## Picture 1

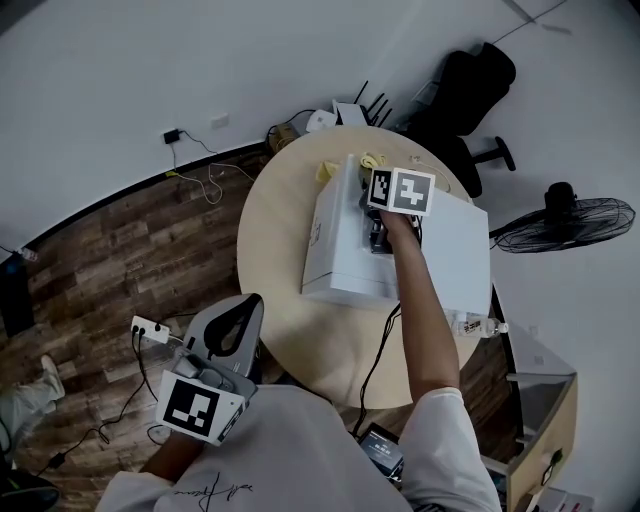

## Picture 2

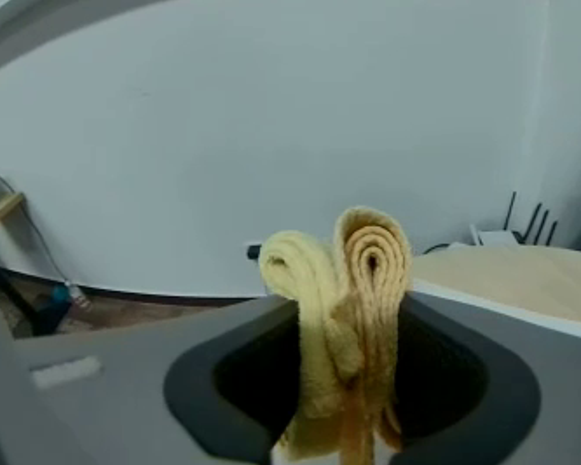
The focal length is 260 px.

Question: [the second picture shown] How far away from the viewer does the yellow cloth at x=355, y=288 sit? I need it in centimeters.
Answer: 10.1 cm

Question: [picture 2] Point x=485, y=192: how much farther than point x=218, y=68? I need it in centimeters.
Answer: 13.2 cm

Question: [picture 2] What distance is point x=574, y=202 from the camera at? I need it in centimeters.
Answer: 70.1 cm

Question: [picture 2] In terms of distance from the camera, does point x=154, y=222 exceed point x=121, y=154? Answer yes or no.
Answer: yes

